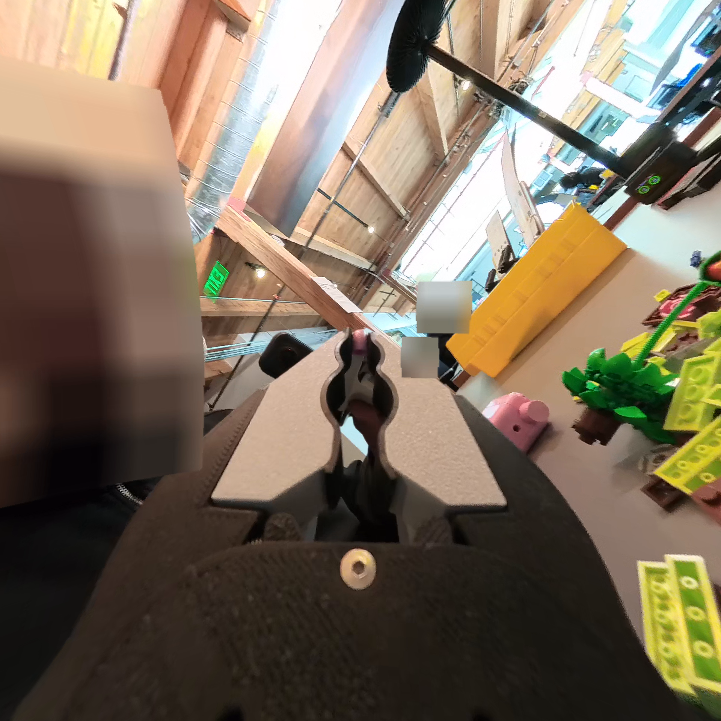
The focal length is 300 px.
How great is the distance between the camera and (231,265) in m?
3.678

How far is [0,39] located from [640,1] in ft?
24.165

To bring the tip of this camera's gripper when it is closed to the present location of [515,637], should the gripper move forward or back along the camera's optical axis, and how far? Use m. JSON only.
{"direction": "back", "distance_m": 0.110}

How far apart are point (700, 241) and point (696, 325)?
17.1 centimetres

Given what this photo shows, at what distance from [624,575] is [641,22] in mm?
7636

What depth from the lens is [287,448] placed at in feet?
0.248

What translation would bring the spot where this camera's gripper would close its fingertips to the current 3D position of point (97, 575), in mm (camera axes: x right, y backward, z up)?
(-174, -48, -157)

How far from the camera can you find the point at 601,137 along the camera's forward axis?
4.733 m

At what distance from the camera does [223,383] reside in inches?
184.72

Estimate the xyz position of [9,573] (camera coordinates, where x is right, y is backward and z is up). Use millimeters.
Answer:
(-212, -183, -129)

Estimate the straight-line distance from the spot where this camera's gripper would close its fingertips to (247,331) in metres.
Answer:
5.108

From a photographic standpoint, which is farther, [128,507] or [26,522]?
[128,507]

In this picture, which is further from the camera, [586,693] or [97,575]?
[97,575]

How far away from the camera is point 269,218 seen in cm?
259.3

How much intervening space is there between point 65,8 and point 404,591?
103.45 inches

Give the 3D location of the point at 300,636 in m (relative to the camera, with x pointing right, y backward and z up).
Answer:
(-0.008, -0.043, -0.039)

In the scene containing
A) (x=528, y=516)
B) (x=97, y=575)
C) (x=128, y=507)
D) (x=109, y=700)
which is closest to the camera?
(x=109, y=700)

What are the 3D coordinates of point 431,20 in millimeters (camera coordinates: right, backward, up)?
(335, -1423, 1602)

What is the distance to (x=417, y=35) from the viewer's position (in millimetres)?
1428

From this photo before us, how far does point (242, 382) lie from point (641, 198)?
15.594ft

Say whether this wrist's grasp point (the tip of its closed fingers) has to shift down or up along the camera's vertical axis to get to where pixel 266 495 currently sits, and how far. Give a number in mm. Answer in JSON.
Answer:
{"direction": "down", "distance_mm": 43}

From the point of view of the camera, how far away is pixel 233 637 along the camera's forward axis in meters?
0.043

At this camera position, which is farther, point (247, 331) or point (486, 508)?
point (247, 331)

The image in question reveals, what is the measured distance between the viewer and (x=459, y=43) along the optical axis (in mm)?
4192

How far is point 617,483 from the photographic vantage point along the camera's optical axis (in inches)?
5.51

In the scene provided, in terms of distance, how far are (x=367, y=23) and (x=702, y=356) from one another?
3010 millimetres

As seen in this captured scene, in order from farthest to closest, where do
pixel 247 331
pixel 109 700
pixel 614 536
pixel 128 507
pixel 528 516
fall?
pixel 247 331, pixel 128 507, pixel 614 536, pixel 528 516, pixel 109 700
